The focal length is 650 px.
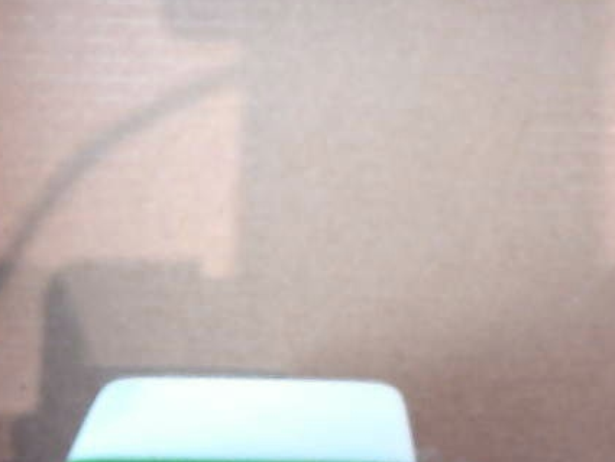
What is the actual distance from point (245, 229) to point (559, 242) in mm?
61

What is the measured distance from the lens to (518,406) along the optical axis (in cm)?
12.7

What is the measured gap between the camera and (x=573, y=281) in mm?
127

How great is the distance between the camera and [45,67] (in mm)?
130

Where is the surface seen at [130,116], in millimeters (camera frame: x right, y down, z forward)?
(-35, -22, 129)

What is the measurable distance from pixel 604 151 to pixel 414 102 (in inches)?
1.49

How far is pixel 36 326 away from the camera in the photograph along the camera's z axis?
5.11 inches

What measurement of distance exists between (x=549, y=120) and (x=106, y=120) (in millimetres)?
86

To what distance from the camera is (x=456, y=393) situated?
0.128 m

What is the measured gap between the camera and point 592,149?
0.417 ft

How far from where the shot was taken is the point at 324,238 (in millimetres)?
128

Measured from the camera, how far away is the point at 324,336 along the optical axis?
12.8cm

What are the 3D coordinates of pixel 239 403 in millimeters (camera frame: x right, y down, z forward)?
(-9, 22, 85)

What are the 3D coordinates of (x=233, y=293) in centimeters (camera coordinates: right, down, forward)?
(-1.4, 1.2, 12.9)

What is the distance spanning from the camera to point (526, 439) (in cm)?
12.7

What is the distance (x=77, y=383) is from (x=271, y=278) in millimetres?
43

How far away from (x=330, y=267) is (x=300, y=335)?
15mm
